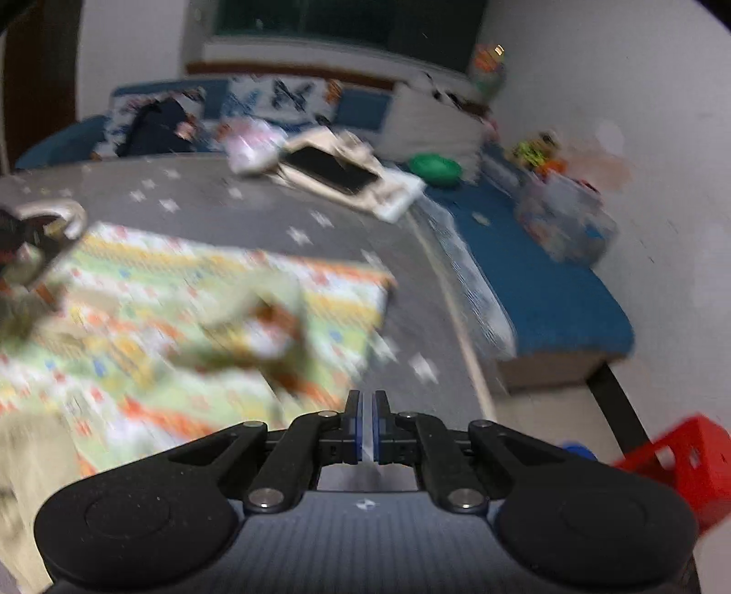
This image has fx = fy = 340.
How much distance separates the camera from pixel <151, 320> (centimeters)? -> Roughly 23.4 centimeters.
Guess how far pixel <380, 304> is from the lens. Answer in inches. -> I'd estimate 11.3 inches.
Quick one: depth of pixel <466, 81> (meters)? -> It's roughly 2.178 meters from the lens.
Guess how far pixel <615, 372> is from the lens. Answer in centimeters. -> Close to 111.9 centimeters.
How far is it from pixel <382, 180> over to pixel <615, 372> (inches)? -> Straight line: 50.0 inches.
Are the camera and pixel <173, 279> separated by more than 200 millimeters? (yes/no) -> Yes.
